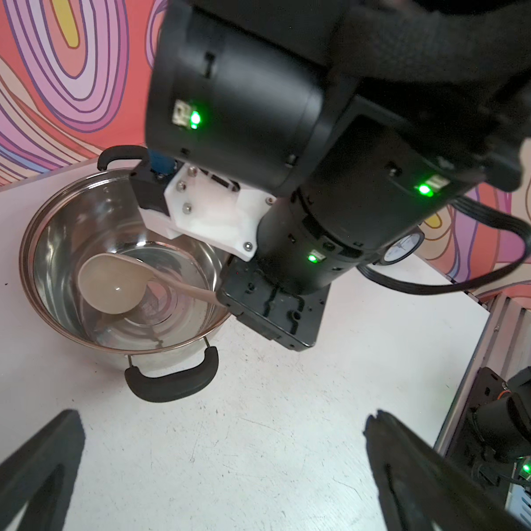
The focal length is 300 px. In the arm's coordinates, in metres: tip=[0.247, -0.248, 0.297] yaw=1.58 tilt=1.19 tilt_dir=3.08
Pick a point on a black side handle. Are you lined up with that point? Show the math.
Black side handle: pixel (175, 386)
Going straight down, the gripper lands at: (173, 501)
Offset right in the image ≈ -0.013 m
Offset up in the image ≈ 0.067 m
Image right, in the arm's axes = (cos(yaw), sin(yaw)) = (cos(1.58), sin(1.58)) = (-0.009, 1.000)
Image up, in the arm's axes = (-sin(yaw), cos(yaw)) = (-1.000, -0.009)
Move = offset right × image right + offset up × image up = -0.013 × (-0.009, 1.000) + 0.067 × (-1.000, -0.009) = (-0.067, -0.014) m
New position = tip + move = (0.247, -0.248) + (-0.067, -0.014) = (0.180, -0.262) m
Length of the move = √((-0.067)² + (-0.014)²) = 0.068 m
Lined up (within 0.02 m)? 0.068 ≥ 0.02, so no
